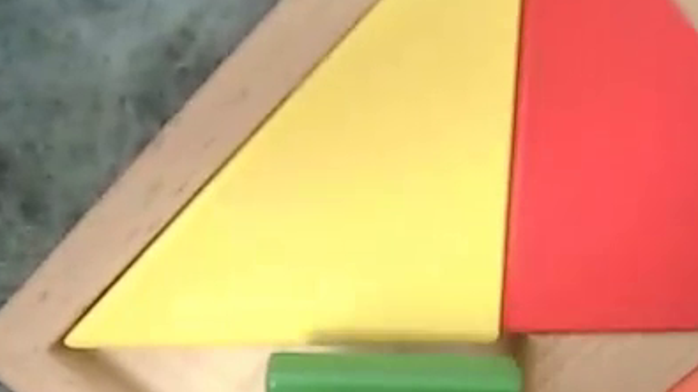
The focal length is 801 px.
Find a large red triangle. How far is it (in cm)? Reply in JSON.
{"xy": [647, 189], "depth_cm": 12.0}
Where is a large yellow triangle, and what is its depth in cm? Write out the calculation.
Location: (358, 221)
Opposite edges: (283, 104), (500, 309)
Apparent size = sqrt((500 - 283)**2 + (309 - 104)**2) = 299 px
True size ~ 4.5 cm
Depth = focal length * true size / apparent size = 801 * 4.5 / 299 = 12.1 cm
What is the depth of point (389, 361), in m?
0.12
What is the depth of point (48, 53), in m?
0.12
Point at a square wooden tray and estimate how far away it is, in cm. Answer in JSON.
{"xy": [30, 348], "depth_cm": 12.9}
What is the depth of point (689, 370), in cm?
13.1
